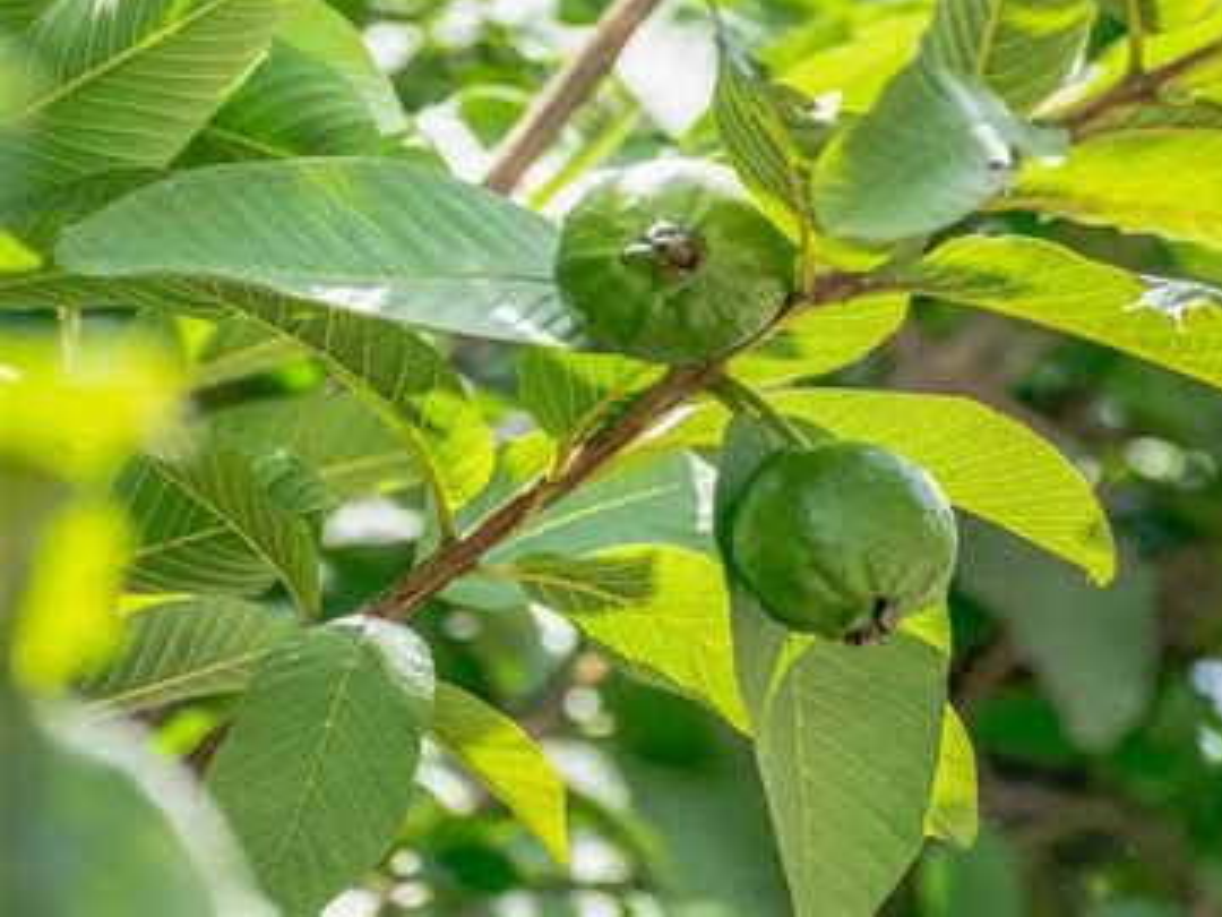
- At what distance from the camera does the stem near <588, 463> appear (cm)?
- Looking through the camera, the stem near <588, 463> is about 98 centimeters away.
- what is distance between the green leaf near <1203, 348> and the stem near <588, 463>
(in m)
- As the crow flies, the green leaf near <1203, 348> to the stem near <588, 463> is 0.14 meters.
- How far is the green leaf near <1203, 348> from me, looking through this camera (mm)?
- The camera is separated from the green leaf near <1203, 348> by 942 millimeters.
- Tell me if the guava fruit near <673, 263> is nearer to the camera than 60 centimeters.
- No
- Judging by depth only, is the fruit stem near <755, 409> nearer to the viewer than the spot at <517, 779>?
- Yes
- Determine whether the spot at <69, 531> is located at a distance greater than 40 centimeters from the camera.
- Yes
